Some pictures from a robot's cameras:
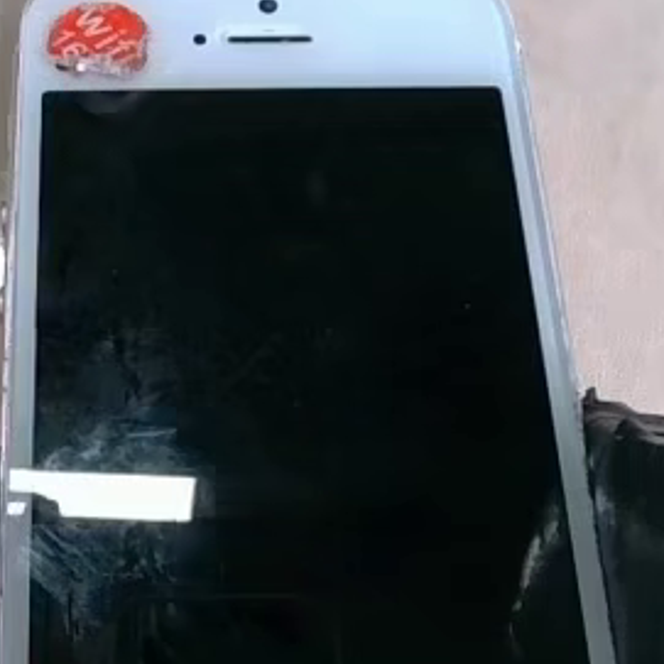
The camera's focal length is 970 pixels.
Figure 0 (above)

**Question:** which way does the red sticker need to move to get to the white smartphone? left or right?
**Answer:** Right

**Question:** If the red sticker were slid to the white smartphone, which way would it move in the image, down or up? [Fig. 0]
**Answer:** Down

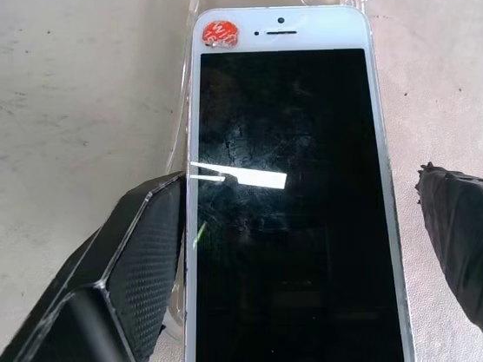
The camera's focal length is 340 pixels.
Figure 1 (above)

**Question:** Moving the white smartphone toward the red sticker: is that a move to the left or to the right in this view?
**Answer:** Left

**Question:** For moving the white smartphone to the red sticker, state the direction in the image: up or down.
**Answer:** Up

